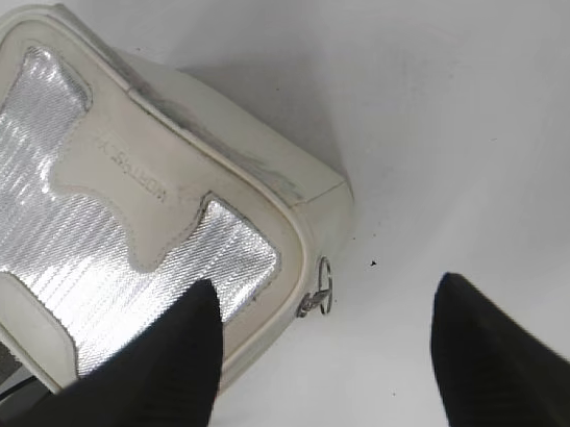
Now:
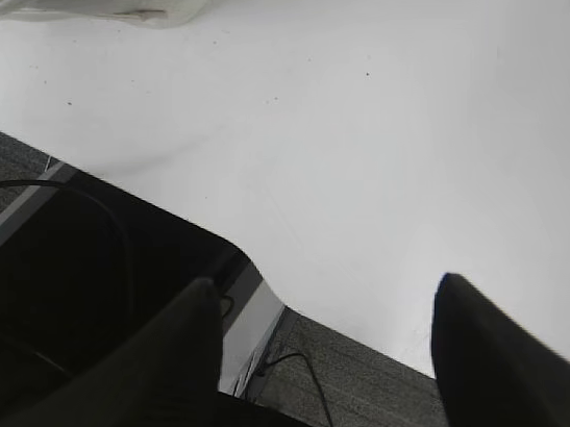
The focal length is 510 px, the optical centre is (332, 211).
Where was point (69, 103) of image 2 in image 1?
hidden
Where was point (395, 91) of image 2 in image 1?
[419, 420]
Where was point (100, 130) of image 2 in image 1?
hidden
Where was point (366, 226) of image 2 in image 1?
out of view
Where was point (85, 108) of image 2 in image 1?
hidden
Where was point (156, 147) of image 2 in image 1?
[218, 419]
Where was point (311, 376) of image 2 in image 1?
out of view
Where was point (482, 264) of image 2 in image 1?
out of view
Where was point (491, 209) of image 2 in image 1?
out of view
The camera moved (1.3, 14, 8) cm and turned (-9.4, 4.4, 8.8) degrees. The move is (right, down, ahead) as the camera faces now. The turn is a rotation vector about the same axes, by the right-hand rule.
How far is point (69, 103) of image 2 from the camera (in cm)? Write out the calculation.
Match in image 1: hidden, so can't triangulate
Depth ≈ 30.4 cm
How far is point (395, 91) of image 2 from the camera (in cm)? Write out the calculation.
Match in image 1: (419, 420)
Lens distortion: small
Corrected for the turn = (419, 420) rotated by (9.4, -4.4, -8.8) degrees = (399, 314)
Shift in y = 314 − 91 = 223 px
Pixels from centre = 314 − 211 = 103 px
Depth = (focal length × move down − pixels from centre × move ahead) / shift = (510 × 14 − 103 × 8) / 223 = (7140 − 824) / 223 = 6316 / 223 = 28.3 cm
